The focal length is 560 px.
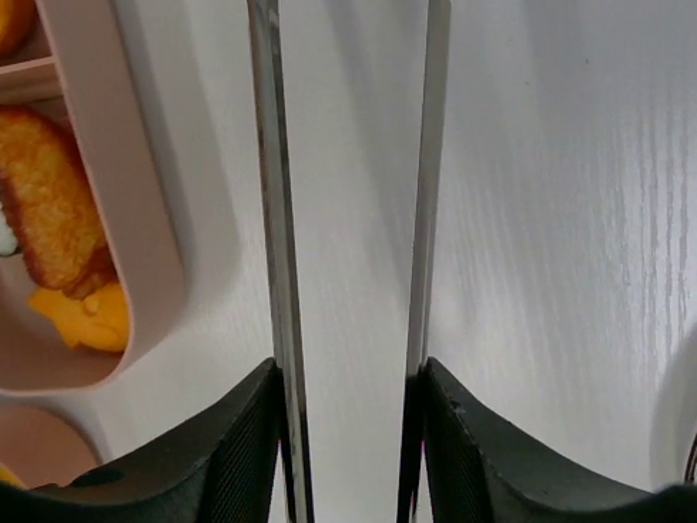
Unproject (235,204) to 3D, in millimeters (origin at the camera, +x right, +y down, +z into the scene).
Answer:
(-45, -23, 226)

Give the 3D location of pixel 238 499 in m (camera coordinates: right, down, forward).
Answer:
(-0.017, 0.038, 0.087)

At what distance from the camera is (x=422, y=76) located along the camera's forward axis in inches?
7.68

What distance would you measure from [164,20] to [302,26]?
54 mm

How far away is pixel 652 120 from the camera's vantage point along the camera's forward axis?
180mm

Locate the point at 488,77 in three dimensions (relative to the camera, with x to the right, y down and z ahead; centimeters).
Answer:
(4.7, -6.2, 19.0)

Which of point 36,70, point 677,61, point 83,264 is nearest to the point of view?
point 677,61

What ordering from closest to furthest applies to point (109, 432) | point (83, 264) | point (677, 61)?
point (677, 61) < point (83, 264) < point (109, 432)

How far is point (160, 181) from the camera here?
22.9 cm

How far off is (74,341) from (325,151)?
13.6 centimetres

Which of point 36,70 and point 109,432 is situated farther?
point 109,432

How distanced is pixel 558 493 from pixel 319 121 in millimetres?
167

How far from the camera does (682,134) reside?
0.18m

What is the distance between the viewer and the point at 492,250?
204mm

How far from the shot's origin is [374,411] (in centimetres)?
23.4

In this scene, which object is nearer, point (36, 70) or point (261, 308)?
point (36, 70)

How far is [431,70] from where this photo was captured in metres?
0.19

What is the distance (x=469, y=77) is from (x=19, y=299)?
216mm

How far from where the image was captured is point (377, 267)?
0.22m

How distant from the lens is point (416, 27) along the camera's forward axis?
19.2cm

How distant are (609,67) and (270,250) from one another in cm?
13.8

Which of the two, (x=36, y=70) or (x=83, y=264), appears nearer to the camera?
(x=36, y=70)
